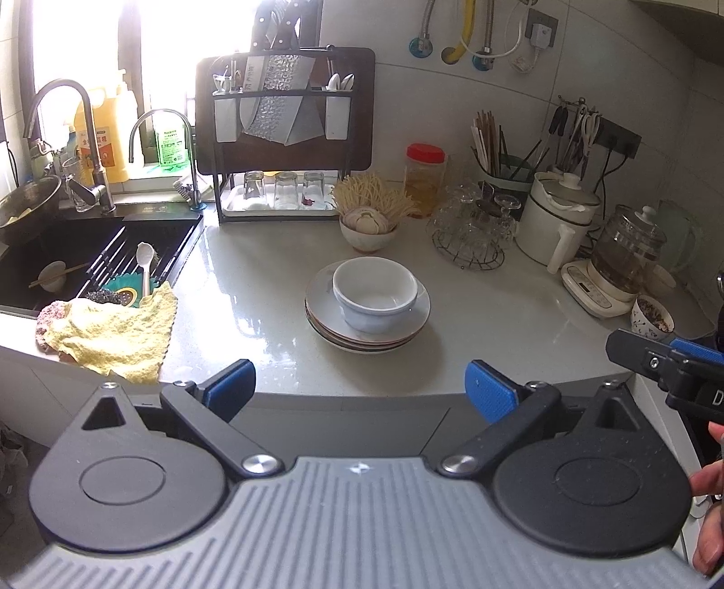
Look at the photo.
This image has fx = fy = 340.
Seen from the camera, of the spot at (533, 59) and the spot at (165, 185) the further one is the spot at (165, 185).
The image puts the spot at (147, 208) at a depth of seventy-six centimetres.
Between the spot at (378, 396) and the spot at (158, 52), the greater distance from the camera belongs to the spot at (158, 52).
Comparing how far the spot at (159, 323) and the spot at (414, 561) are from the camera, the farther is the spot at (159, 323).
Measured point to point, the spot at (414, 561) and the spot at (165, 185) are one hundred one centimetres apart.
